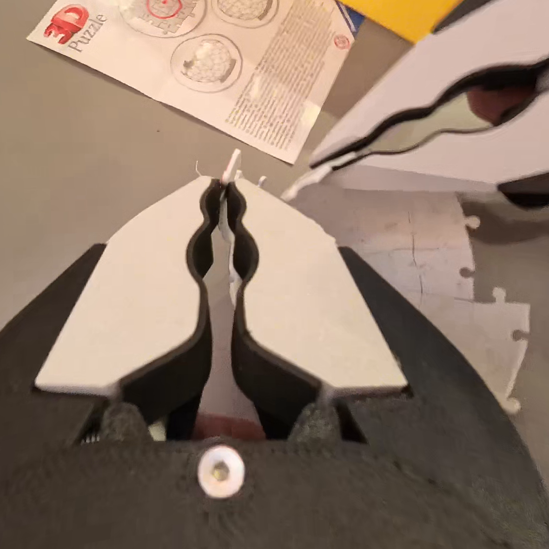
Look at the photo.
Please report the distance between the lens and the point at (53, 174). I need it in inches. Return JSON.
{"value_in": 8.4}
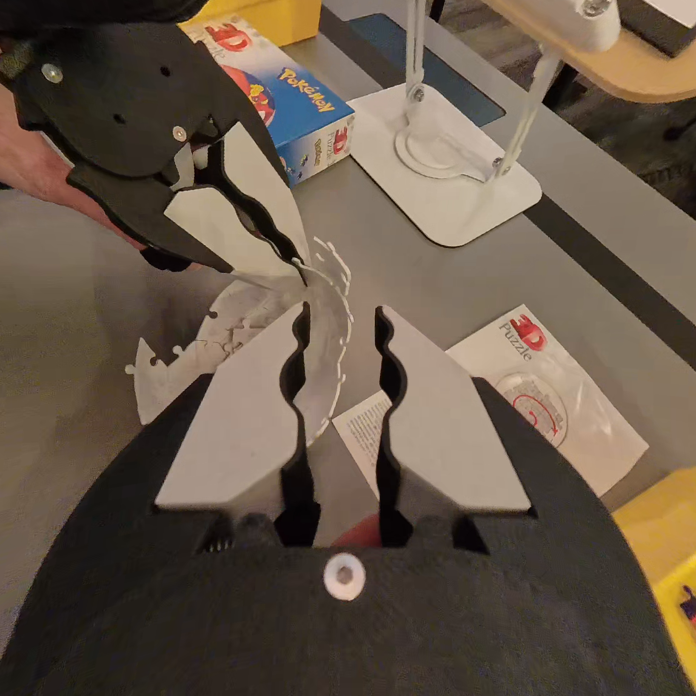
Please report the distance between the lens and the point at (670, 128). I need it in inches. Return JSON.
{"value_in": 66.2}
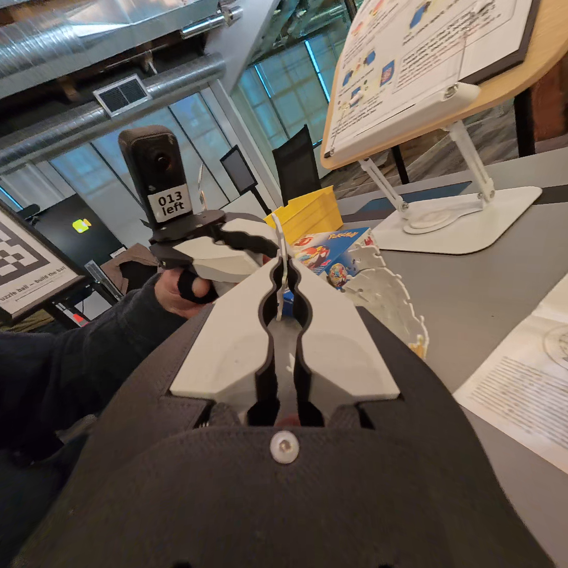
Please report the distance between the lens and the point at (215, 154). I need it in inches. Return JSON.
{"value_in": 194.7}
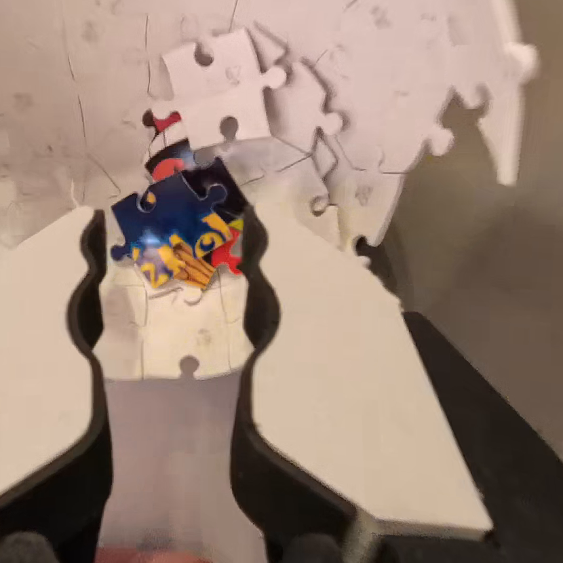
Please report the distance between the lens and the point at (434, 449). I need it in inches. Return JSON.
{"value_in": 3.0}
